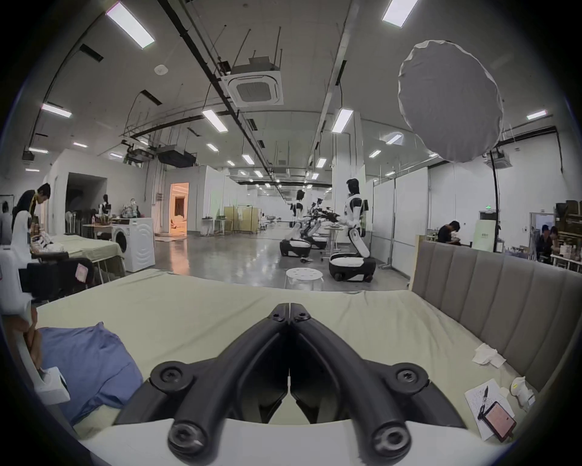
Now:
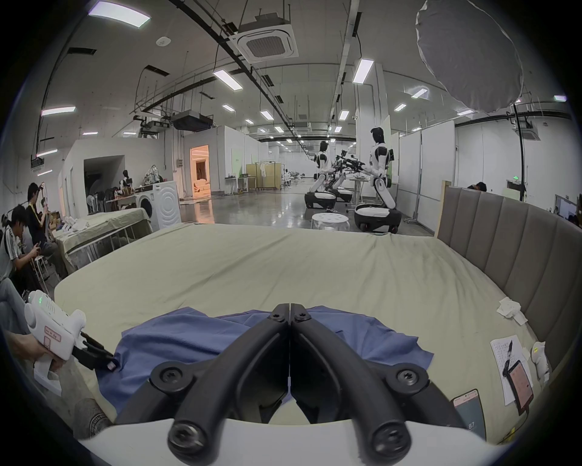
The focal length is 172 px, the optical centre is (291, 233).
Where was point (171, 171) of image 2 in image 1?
[149, 204]
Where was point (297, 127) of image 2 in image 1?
[276, 172]
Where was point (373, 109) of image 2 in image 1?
[350, 157]
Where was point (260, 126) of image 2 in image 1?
[241, 168]
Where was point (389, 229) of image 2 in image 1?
[364, 278]
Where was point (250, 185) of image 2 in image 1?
[226, 227]
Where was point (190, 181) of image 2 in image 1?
[168, 216]
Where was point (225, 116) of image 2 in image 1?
[209, 155]
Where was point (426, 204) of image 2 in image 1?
[400, 249]
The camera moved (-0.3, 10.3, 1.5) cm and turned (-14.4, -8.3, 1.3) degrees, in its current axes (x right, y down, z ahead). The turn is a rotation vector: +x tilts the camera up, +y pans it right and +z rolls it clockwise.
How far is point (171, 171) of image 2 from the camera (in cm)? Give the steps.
In image 1: (149, 204)
Lens distortion: too large to triangulate
Depth by eye ≈ 598.5 cm
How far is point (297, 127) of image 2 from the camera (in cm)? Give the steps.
In image 1: (276, 172)
Lens distortion: too large to triangulate
Depth by eye ≈ 708.8 cm
